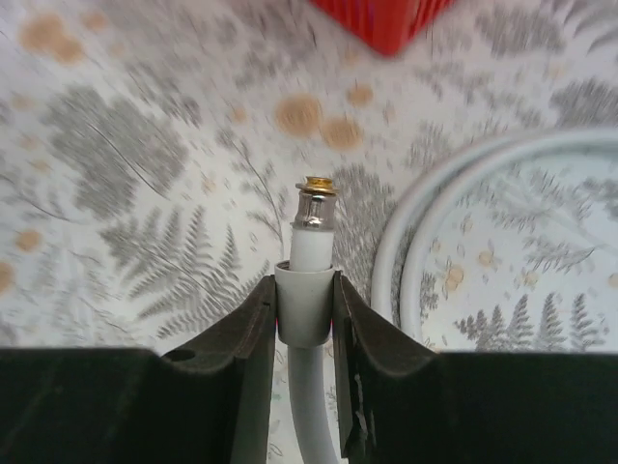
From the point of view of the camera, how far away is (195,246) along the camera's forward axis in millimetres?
299

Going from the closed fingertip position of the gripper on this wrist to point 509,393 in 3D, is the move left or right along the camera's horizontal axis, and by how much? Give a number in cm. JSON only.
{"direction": "right", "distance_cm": 1.8}

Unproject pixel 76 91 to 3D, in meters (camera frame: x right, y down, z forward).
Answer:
(-0.216, -0.135, 0.349)

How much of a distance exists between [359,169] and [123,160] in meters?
0.202

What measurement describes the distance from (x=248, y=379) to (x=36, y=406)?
4.7 centimetres

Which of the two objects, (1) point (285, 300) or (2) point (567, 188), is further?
(2) point (567, 188)

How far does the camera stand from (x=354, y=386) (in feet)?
0.253

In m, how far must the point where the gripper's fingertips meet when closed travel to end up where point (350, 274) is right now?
0.136

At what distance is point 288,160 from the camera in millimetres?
308

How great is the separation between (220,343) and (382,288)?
0.639 ft

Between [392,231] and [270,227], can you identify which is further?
[270,227]

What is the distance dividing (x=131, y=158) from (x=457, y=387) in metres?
0.345

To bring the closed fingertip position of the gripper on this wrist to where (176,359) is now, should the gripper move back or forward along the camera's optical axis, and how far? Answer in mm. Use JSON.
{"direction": "back", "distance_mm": 78}

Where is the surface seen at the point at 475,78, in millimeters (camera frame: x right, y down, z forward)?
(137, -129, 309)

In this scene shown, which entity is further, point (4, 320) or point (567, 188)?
point (4, 320)

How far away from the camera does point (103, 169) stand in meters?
0.325

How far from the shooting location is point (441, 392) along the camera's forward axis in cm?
3.7

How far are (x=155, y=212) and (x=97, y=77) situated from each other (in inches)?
6.01

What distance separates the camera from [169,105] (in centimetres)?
33.4

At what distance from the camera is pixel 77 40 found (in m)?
0.364

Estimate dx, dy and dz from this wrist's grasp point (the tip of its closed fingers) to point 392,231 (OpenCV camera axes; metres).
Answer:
(0.061, -0.023, 0.125)

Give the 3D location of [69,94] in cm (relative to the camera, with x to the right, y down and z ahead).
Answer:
(-22.3, -13.2, 34.9)

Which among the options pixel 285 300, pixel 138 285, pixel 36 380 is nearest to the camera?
pixel 36 380

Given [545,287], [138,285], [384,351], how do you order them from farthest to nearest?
[138,285] > [545,287] > [384,351]

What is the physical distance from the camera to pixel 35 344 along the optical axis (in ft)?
0.960

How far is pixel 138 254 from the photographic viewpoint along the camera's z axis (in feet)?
0.991

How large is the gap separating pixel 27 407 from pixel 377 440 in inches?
1.98
